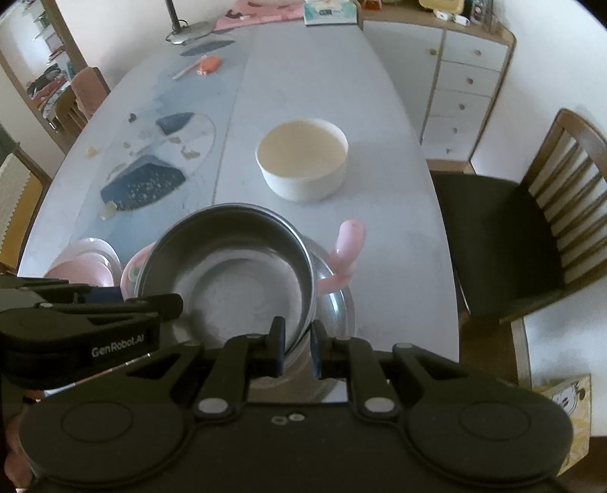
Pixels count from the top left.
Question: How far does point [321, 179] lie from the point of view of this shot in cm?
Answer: 29.9 centimetres

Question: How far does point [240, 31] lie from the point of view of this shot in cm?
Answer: 69.3 centimetres

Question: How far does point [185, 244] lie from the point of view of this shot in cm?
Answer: 17.9 centimetres

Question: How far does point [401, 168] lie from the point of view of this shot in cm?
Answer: 36.0 centimetres

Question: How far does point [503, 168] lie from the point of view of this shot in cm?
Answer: 91.4 centimetres

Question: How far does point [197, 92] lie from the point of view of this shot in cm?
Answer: 51.9 centimetres

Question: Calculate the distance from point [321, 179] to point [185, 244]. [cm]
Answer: 17.4 centimetres

